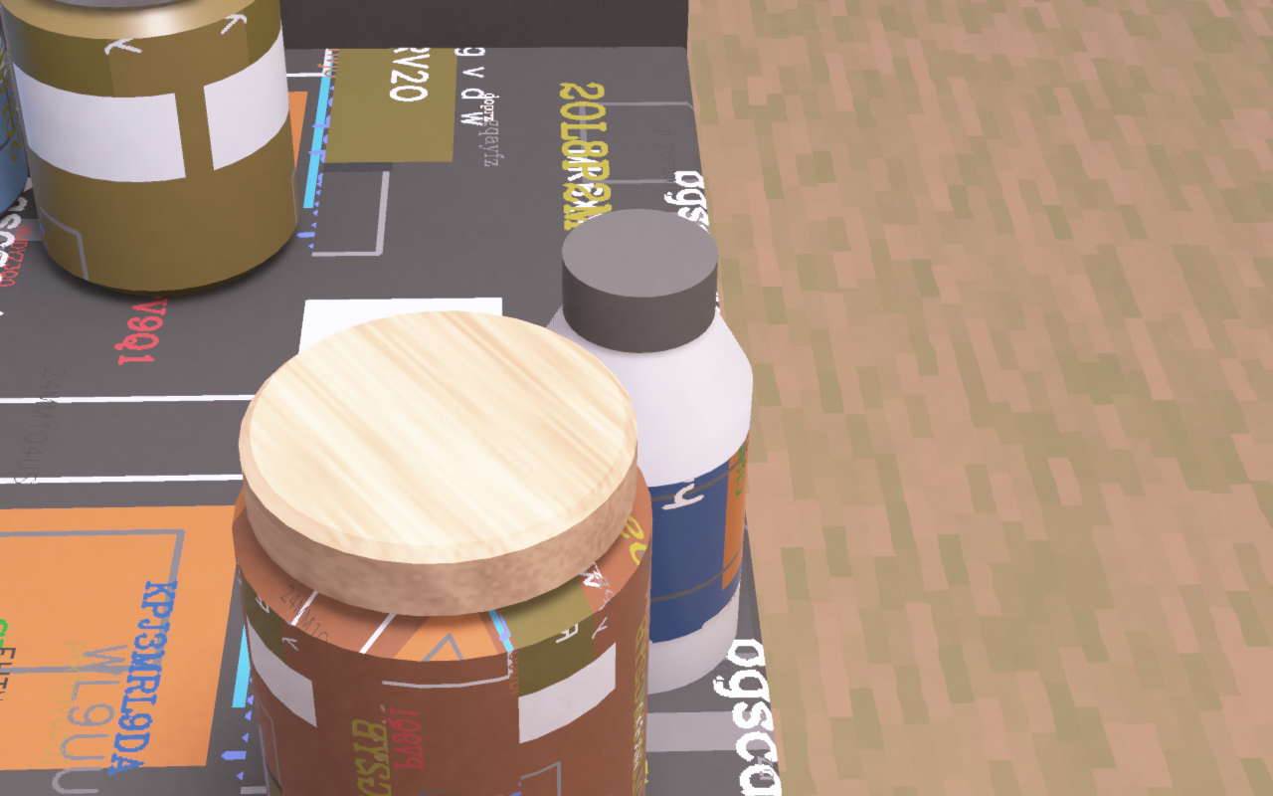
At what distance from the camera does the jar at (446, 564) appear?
0.326 meters
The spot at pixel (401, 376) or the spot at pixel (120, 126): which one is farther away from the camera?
the spot at pixel (120, 126)
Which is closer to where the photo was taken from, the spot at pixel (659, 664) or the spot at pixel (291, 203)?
the spot at pixel (659, 664)
